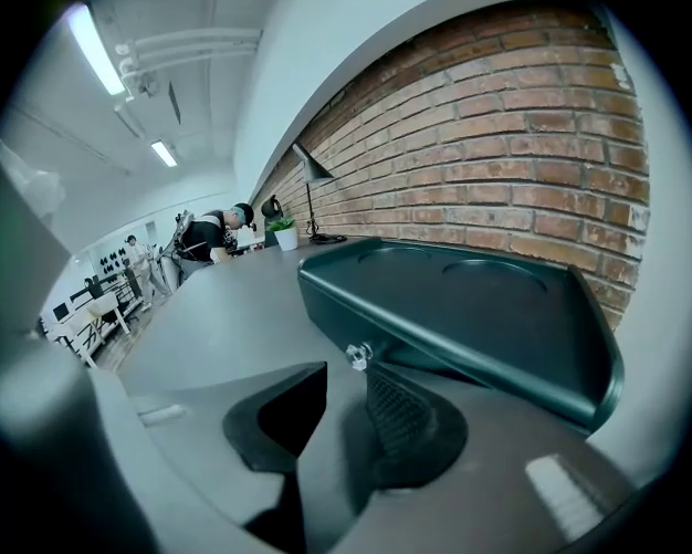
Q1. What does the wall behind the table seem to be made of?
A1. It seems to be made of reddish-brown bricks.

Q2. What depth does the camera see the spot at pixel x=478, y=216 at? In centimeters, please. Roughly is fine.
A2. 38

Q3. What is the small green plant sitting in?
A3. A white pot

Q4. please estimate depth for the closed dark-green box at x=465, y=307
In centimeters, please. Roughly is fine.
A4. 10

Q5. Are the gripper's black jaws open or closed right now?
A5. The gripper is open, with a gap between its two jaws.

